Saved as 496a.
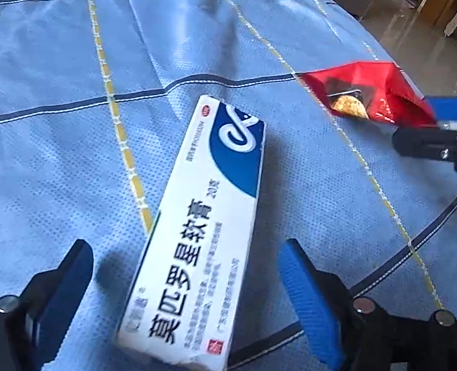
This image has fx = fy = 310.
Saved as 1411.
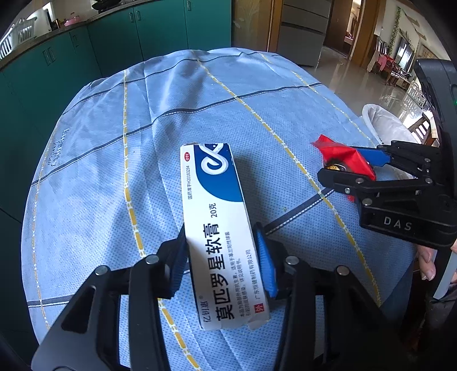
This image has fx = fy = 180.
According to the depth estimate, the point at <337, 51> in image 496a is 12 inches from the camera.
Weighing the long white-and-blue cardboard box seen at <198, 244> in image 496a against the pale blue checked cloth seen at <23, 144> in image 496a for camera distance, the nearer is the long white-and-blue cardboard box.
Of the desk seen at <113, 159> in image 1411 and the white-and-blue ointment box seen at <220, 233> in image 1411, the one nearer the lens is the white-and-blue ointment box.
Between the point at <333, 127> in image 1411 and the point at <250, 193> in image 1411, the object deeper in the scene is the point at <333, 127> in image 1411.
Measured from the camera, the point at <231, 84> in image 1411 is 9 inches away.
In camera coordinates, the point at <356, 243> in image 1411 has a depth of 5 inches.
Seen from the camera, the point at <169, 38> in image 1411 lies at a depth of 43 inches.
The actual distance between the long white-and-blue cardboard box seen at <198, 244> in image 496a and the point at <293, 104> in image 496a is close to 6 inches.
